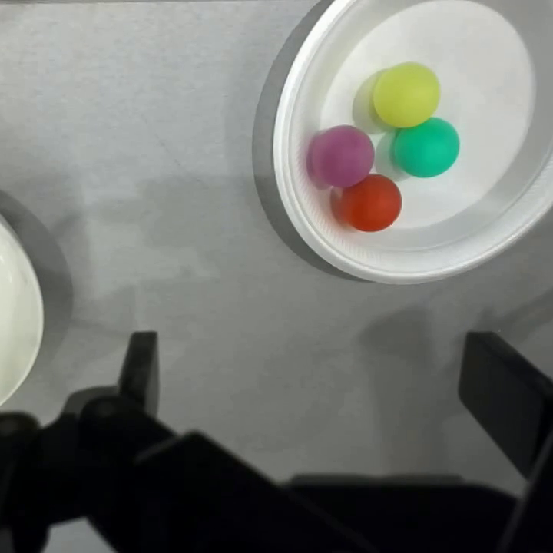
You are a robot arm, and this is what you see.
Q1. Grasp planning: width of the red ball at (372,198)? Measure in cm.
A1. 4.0 centimeters

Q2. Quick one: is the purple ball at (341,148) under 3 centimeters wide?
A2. No

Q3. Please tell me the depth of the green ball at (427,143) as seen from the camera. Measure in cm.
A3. 36.0 centimeters

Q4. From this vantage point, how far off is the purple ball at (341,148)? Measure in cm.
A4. 35.0 centimeters

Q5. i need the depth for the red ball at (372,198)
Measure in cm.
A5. 36.9 centimeters

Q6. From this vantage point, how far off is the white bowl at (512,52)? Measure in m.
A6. 0.371 meters

